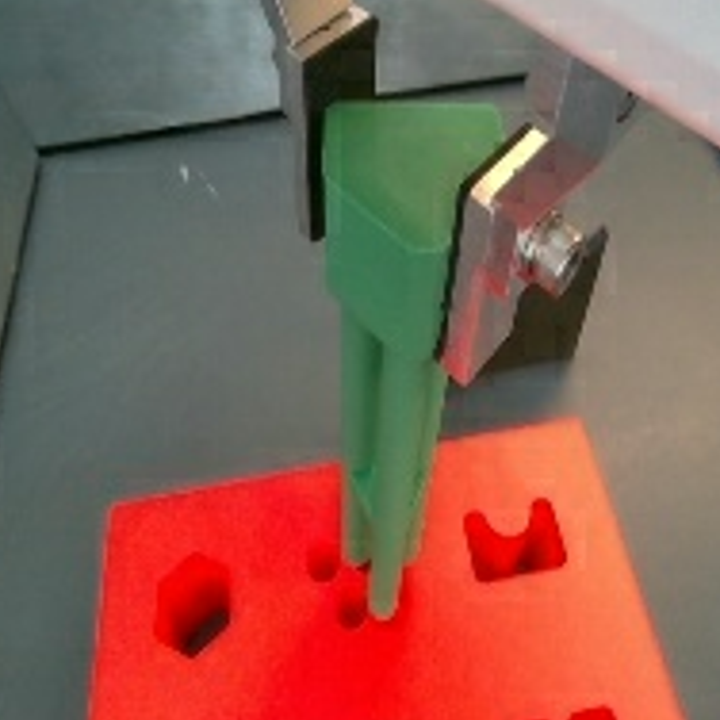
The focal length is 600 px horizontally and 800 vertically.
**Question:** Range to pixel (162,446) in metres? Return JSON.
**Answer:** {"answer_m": 0.352}

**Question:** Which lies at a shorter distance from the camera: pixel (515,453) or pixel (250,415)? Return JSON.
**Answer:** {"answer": "pixel (515,453)"}

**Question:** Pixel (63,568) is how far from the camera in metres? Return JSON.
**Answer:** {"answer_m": 0.315}

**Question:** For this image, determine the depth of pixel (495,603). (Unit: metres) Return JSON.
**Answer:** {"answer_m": 0.248}

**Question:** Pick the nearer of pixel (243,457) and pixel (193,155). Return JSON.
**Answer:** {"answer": "pixel (243,457)"}

